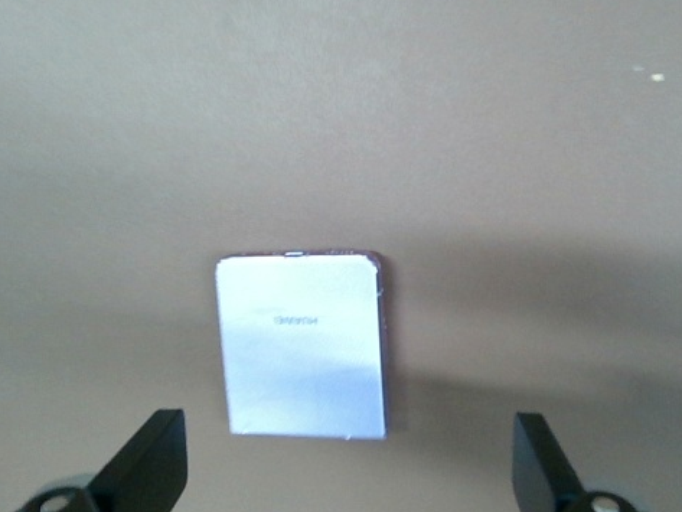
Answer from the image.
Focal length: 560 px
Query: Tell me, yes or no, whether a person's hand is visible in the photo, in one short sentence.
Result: No, there is no hand in view.
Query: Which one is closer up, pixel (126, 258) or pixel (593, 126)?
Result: Closer: pixel (593, 126)
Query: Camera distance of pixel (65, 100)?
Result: I'd estimate 0.276 m.
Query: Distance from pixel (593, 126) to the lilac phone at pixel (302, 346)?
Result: Roughly 0.162 m in a straight line.
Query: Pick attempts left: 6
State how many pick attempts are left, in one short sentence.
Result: There are 6 pick attempts left.
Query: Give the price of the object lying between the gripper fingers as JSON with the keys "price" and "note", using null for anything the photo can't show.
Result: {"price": null, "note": "The price can't be told from the photo."}
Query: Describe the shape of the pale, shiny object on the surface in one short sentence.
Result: It is flat and nearly square.
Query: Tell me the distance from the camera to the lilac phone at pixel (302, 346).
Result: 0.259 m from the camera.
